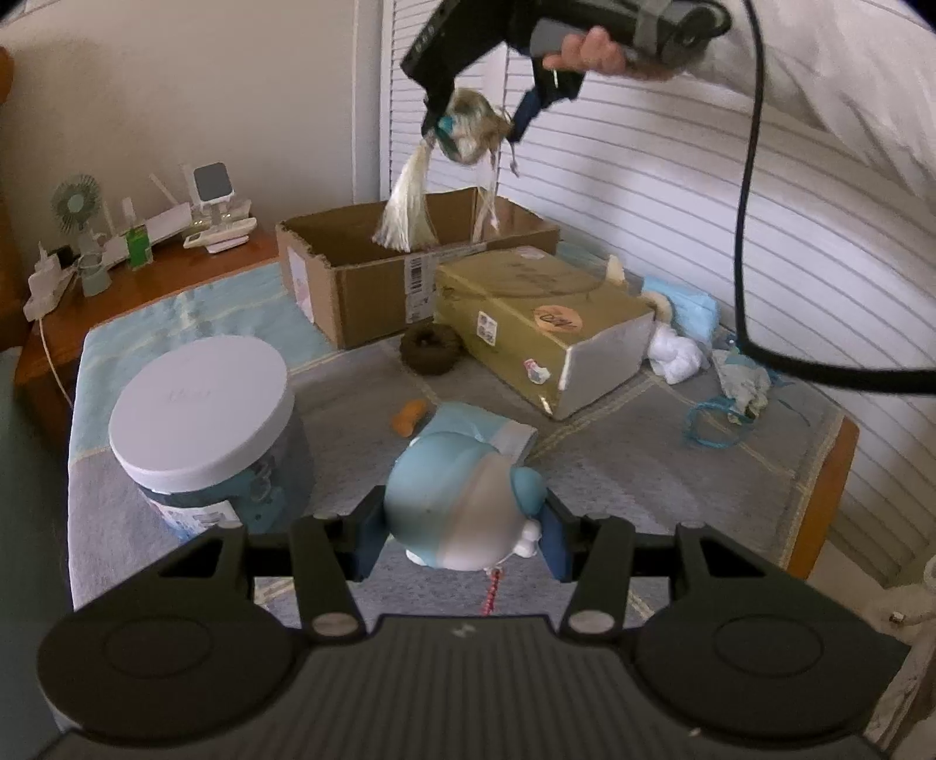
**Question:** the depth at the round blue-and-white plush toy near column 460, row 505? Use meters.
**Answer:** 0.124 m

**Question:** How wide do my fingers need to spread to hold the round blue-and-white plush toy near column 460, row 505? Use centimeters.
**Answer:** 4.8 cm

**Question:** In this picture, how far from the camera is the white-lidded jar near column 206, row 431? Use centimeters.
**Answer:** 16.1 cm

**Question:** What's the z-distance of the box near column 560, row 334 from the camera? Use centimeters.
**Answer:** 24.4 cm

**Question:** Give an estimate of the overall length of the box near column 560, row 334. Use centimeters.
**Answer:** 14.7 cm

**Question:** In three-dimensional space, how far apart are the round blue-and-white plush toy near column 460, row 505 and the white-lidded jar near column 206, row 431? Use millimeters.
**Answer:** 116 mm

